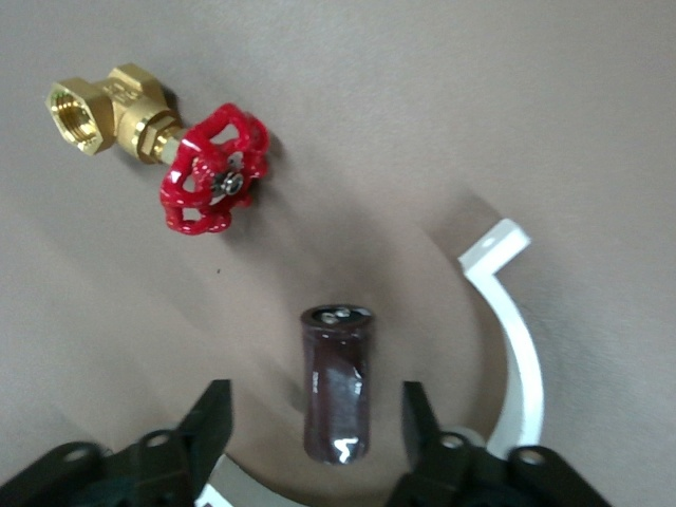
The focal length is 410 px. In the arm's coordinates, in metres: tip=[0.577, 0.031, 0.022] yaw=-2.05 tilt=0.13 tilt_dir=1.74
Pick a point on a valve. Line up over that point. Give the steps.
Valve: at (123, 110)
Spot straight below the gripper: (317, 406)
Gap right in the picture: about -0.068 m
Gap up in the picture: about 0.119 m
Picture right, in the arm's axes = (cos(yaw), sin(yaw)) = (cos(-2.05), sin(-2.05)) = (-0.461, -0.887)
Picture up, in the arm's axes = (-sin(yaw), cos(yaw)) = (0.887, -0.461)
Move = gap right * picture right + gap up * picture up = -0.068 * (-0.461, -0.887) + 0.119 * (0.887, -0.461) = (0.137, 0.005) m
Goal = tip + move = (0.577, 0.031) + (0.137, 0.005) = (0.714, 0.036) m
Length of the move = sqrt(0.137^2 + 0.005^2) = 0.137 m
Lined up already (within 0.02 m)? 0.137 >= 0.02, so no
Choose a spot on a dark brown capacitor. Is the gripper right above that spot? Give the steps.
Dark brown capacitor: at (336, 330)
Spot straight below the gripper: (317, 406)
Gap right in the picture: about 0.008 m
Gap up in the picture: about 0.034 m
Picture right, in the arm's axes = (cos(yaw), sin(yaw)) = (cos(-2.05), sin(-2.05)) = (-0.461, -0.887)
Picture up, in the arm's axes = (-sin(yaw), cos(yaw)) = (0.887, -0.461)
Move = gap right * picture right + gap up * picture up = 0.008 * (-0.461, -0.887) + 0.034 * (0.887, -0.461) = (0.026, -0.023) m
Goal = tip + move = (0.577, 0.031) + (0.026, -0.023) = (0.603, 0.008) m
Length of the move = sqrt(0.026^2 + (-0.023)^2) = 0.035 m
Lined up (within 0.02 m)? 0.035 >= 0.02, so no
